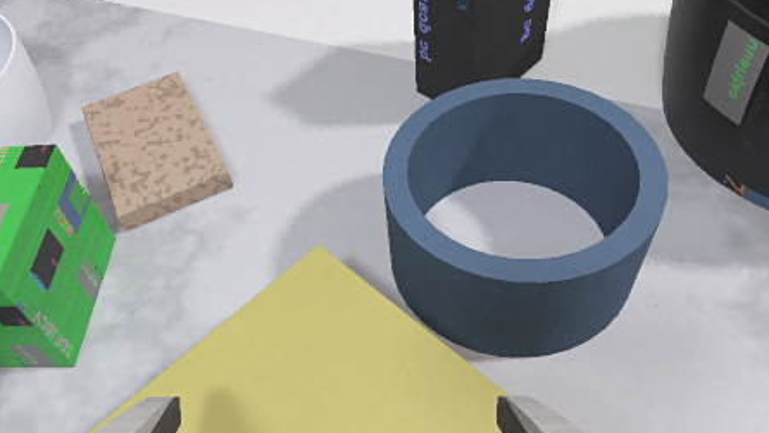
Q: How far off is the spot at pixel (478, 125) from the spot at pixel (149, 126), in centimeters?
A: 15.6
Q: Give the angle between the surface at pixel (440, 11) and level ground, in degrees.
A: 90
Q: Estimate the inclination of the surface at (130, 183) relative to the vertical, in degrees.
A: 90
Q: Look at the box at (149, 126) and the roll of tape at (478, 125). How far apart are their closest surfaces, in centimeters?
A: 7.8
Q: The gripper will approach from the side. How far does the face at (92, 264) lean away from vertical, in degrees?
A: 0
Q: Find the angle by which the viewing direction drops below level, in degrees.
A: 50
